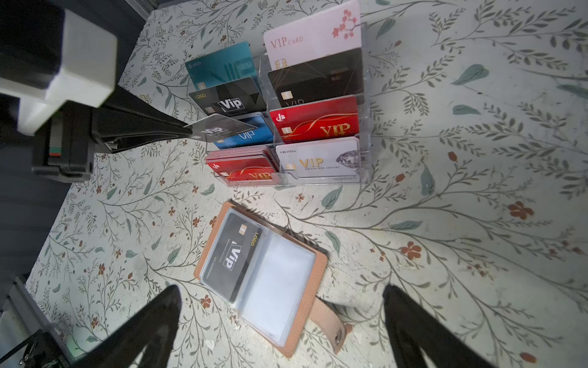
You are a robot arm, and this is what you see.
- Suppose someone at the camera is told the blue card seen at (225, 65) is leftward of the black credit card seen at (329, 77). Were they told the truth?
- yes
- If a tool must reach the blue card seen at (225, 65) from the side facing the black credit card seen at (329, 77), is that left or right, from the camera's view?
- right
